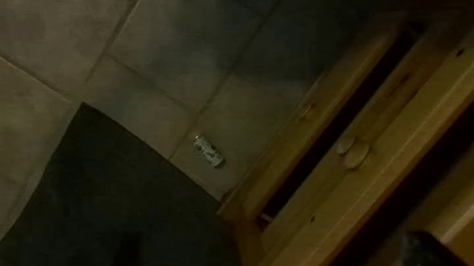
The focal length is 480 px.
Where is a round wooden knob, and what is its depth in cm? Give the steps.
Pixel: (355, 155)
Edges: (345, 168), (365, 143)
Span in pixels = √((365 - 345)² + (168 - 143)²) = 32 px
Physical span ≈ 4.4 cm
Distance = focal length · physical span / span in pixels = 480 · 4.4 / 32 = 66.0 cm
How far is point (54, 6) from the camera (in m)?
1.269
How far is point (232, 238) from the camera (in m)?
1.451
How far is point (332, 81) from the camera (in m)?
1.082
